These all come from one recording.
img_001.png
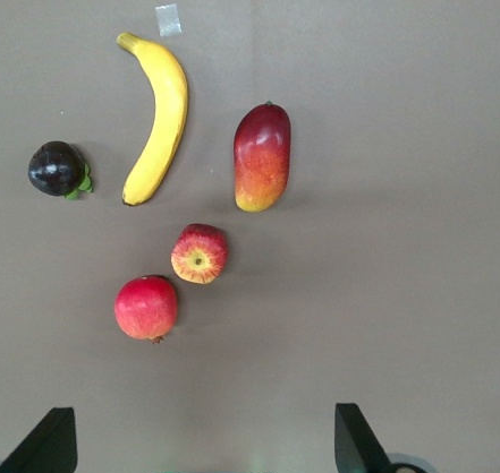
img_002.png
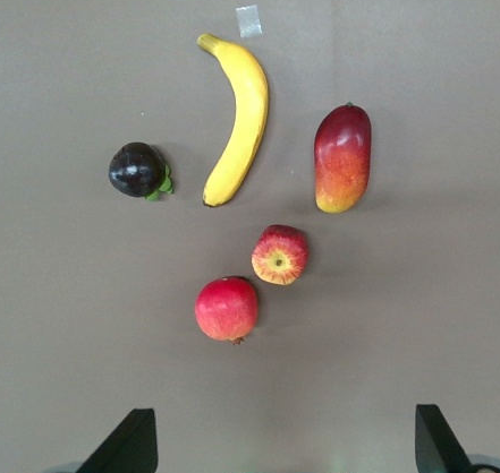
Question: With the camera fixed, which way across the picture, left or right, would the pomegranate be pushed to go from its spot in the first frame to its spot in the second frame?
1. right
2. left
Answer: 1

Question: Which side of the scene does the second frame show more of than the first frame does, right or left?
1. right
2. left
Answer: 2

